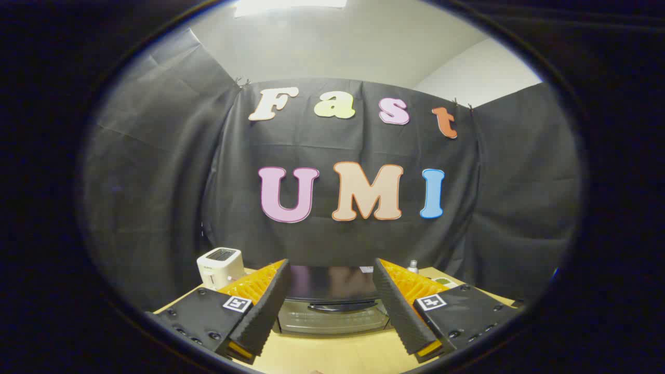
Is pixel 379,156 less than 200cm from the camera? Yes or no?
yes
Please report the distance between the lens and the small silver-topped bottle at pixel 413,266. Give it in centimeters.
~54.7cm
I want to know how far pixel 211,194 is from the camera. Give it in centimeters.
~77.6cm
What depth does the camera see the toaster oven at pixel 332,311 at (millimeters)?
~267mm
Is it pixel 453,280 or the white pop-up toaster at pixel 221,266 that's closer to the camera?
the white pop-up toaster at pixel 221,266
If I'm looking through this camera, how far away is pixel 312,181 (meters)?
~0.816m
